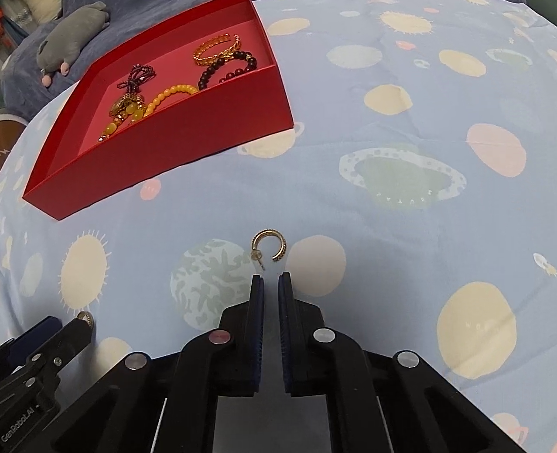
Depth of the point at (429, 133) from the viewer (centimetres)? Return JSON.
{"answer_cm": 14.5}
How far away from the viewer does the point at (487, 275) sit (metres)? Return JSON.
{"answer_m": 0.103}
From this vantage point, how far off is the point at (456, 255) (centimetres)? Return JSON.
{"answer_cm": 11.2}
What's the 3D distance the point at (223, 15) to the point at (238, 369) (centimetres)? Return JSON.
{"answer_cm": 37.1}
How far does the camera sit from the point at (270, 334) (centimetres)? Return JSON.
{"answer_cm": 12.0}
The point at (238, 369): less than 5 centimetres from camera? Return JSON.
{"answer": false}
